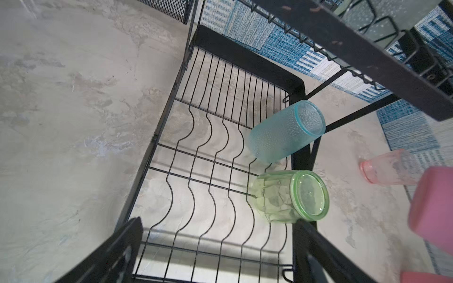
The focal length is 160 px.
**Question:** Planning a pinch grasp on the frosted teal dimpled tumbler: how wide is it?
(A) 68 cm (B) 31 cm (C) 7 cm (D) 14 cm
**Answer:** C

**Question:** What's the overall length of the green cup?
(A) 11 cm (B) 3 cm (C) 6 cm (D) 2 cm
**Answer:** A

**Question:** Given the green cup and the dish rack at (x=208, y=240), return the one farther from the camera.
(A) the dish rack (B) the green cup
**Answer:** A

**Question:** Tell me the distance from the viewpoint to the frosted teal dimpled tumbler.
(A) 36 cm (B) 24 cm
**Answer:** B

